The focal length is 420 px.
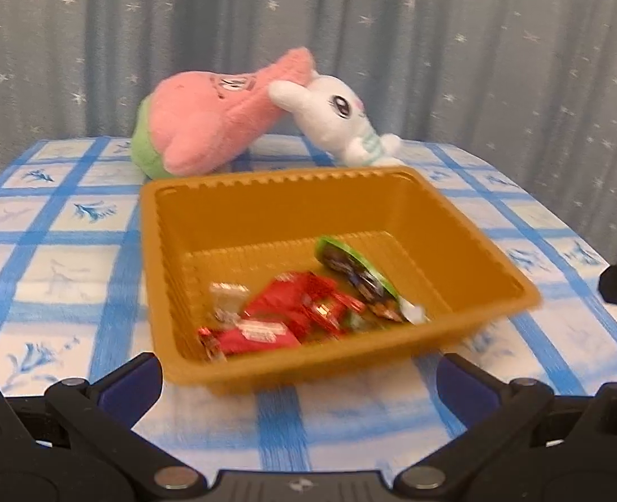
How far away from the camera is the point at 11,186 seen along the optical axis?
1.506 ft

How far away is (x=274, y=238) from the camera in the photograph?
15.75 inches

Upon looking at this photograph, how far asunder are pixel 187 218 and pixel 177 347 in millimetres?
173

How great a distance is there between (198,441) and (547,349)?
295mm

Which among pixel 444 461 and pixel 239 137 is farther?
pixel 239 137

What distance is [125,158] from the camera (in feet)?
1.837

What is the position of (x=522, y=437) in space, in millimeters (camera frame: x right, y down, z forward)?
(44, 37, 71)

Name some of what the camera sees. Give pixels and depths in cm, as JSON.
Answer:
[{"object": "green-edged dark packet", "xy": [357, 273], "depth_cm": 34.1}, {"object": "orange tray", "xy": [470, 247], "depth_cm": 34.5}]

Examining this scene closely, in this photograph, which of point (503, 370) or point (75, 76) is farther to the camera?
point (75, 76)

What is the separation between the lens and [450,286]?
0.362 metres

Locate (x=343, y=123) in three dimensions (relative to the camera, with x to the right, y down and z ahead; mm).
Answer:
(41, -146, 467)

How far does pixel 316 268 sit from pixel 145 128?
0.265 m

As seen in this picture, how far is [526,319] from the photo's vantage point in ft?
1.173

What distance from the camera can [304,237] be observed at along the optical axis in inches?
16.19

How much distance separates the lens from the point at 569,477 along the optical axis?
0.052 meters

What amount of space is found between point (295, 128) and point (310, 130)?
0.717ft

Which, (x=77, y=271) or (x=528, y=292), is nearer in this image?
(x=528, y=292)

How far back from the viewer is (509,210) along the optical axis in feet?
1.798
